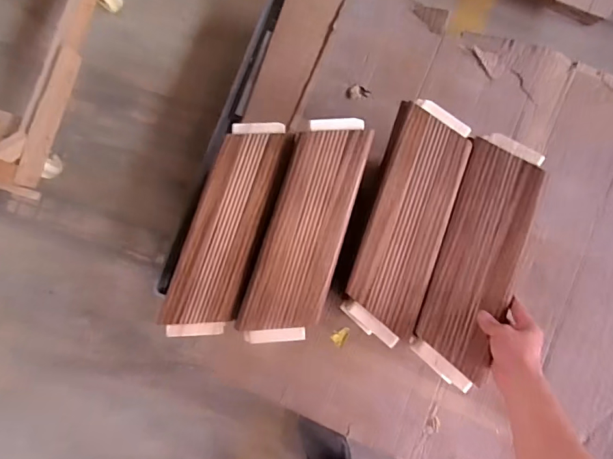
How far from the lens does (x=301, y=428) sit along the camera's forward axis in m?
1.111

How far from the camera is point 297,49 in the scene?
107.3 cm

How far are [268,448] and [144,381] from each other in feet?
1.269

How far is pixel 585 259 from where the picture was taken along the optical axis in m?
1.012

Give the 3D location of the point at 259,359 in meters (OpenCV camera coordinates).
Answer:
(-0.109, 0.300, 0.986)

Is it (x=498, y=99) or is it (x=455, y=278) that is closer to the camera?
(x=455, y=278)

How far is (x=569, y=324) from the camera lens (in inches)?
39.48

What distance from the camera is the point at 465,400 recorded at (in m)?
0.955

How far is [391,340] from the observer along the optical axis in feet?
2.182

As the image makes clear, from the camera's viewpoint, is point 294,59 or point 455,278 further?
point 294,59

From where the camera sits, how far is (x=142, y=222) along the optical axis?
1.220 metres

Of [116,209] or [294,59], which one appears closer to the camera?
[294,59]

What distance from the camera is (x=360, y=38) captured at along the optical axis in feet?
3.493

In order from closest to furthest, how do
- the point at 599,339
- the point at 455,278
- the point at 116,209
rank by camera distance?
the point at 455,278
the point at 599,339
the point at 116,209

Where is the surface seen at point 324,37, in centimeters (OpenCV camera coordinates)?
(4.5, -48.1, 106.9)

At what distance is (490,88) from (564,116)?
0.642 ft

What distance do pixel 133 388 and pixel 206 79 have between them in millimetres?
909

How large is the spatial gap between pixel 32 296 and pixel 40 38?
80.0cm

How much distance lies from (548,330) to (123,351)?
1100 millimetres

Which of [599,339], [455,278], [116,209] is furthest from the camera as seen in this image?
[116,209]

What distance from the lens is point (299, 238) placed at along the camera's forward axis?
0.685 metres

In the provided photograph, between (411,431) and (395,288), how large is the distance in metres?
0.465

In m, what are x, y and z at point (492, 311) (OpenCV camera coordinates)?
(0.276, 0.121, 0.633)
